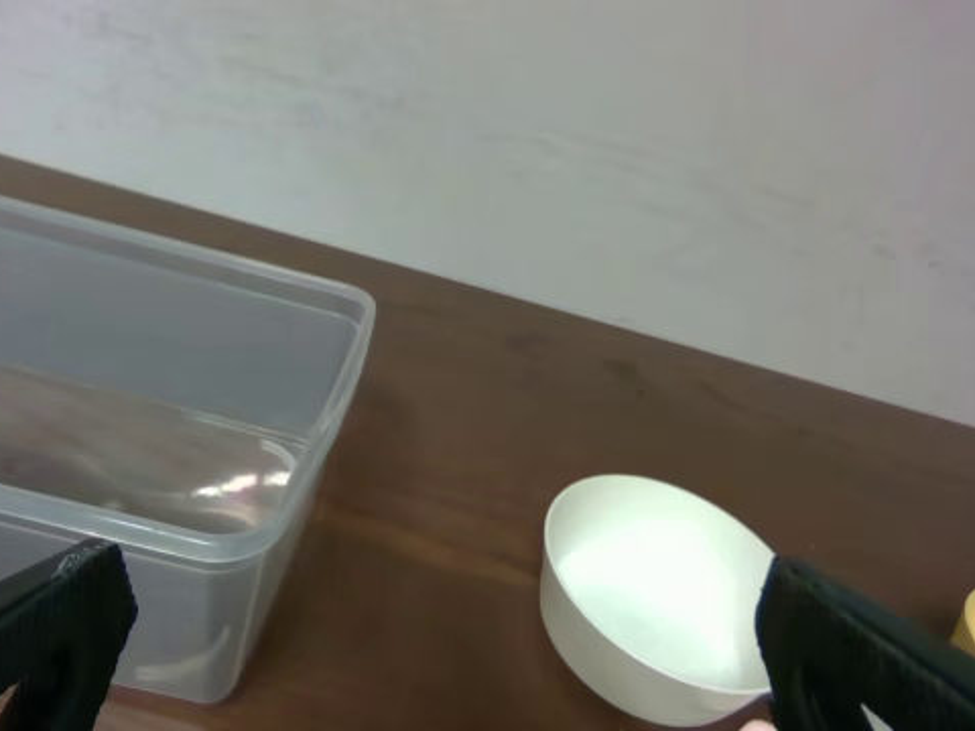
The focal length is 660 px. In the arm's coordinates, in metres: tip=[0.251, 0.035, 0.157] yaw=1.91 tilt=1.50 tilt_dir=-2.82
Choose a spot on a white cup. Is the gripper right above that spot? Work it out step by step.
White cup: at (655, 561)
Going straight down, the gripper lands: below the picture
Gap right in the picture ~ 0.144 m
Gap up in the picture ~ 0.189 m
Picture right, in the arm's axes = (cos(yaw), sin(yaw)) = (cos(1.91), sin(1.91)) = (-0.333, 0.943)
Picture up, in the arm's axes = (-sin(yaw), cos(yaw)) = (-0.943, -0.333)
Move = gap right * picture right + gap up * picture up = 0.144 * (-0.333, 0.943) + 0.189 * (-0.943, -0.333) = (-0.226, 0.073) m
New position = tip + move = (0.251, 0.035) + (-0.226, 0.073) = (0.025, 0.108) m
Length of the move = sqrt((-0.226)**2 + 0.073**2) = 0.237 m
Lined up (within 0.02 m)? 0.237 >= 0.02, so no
